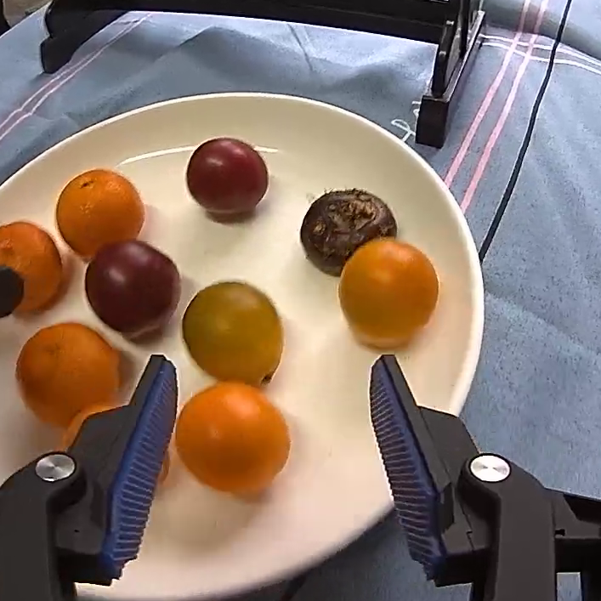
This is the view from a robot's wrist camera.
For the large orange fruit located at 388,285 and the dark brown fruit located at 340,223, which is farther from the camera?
the dark brown fruit
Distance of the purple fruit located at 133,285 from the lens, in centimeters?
19.9 centimeters
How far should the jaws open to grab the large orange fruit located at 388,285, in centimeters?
3.9 centimeters
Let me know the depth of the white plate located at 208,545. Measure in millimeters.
154 millimeters
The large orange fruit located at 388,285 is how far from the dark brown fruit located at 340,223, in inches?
1.7 inches
